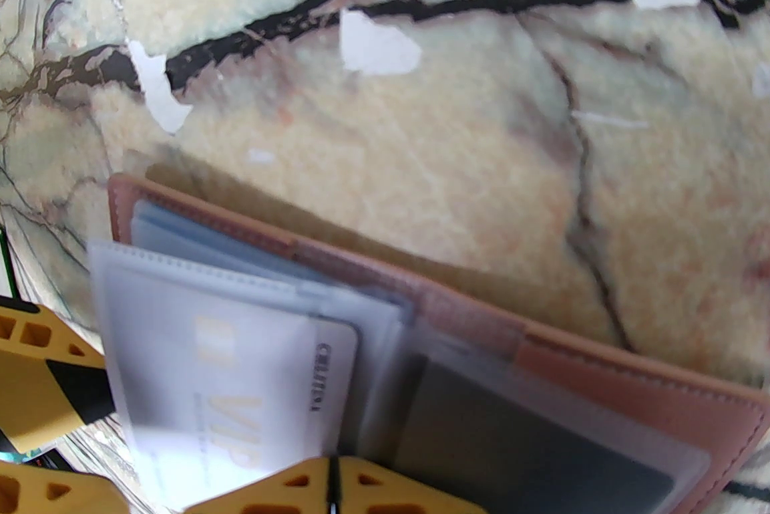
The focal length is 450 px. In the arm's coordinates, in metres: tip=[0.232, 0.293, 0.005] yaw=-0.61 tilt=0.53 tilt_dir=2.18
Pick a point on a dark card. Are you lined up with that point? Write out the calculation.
Dark card: pixel (539, 459)
Spot straight below the gripper: (356, 428)
Error right in the picture ≈ 0.040 m
Error up in the picture ≈ 0.017 m (measured in the arm's xy plane; from this camera angle, the point appears below the landing spot)
Picture right, in the arm's axes = (cos(yaw), sin(yaw)) = (cos(-0.61), sin(-0.61)) = (0.820, -0.573)
Picture up, in the arm's axes = (-sin(yaw), cos(yaw)) = (0.573, 0.820)
Move = error right · picture right + error up · picture up = 0.040 · (0.820, -0.573) + 0.017 · (0.573, 0.820) = (0.043, -0.009) m
Target = tip + move = (0.232, 0.293) + (0.043, -0.009) = (0.275, 0.284) m
Distance to move = √(0.043² + (-0.009)²) = 0.044 m
Lined up (within 0.02 m)? 0.044 ≥ 0.02, so no
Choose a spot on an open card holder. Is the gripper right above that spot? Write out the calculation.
Open card holder: pixel (619, 377)
Spot straight below the gripper: (356, 428)
Error right in the picture ≈ 0.049 m
Error up in the picture ≈ 0.032 m
Picture right, in the arm's axes = (cos(yaw), sin(yaw)) = (cos(-0.61), sin(-0.61)) = (0.820, -0.573)
Picture up, in the arm's axes = (-sin(yaw), cos(yaw)) = (0.573, 0.820)
Move = error right · picture right + error up · picture up = 0.049 · (0.820, -0.573) + 0.032 · (0.573, 0.820) = (0.059, -0.002) m
Target = tip + move = (0.232, 0.293) + (0.059, -0.002) = (0.291, 0.291) m
Distance to move = √(0.059² + (-0.002)²) = 0.059 m
Lined up (within 0.02 m)? 0.059 ≥ 0.02, so no
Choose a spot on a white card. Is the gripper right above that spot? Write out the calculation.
White card: pixel (246, 399)
Spot straight below the gripper: (356, 428)
Error right in the picture ≈ -0.019 m
Error up in the picture ≈ 0.013 m
Picture right, in the arm's axes = (cos(yaw), sin(yaw)) = (cos(-0.61), sin(-0.61)) = (0.820, -0.573)
Picture up, in the arm's axes = (-sin(yaw), cos(yaw)) = (0.573, 0.820)
Move = error right · picture right + error up · picture up = -0.019 · (0.820, -0.573) + 0.013 · (0.573, 0.820) = (-0.008, 0.022) m
Target = tip + move = (0.232, 0.293) + (-0.008, 0.022) = (0.224, 0.315) m
Distance to move = √((-0.008)² + 0.022²) = 0.023 m
Lined up (within 0.02 m)? 0.023 ≥ 0.02, so no
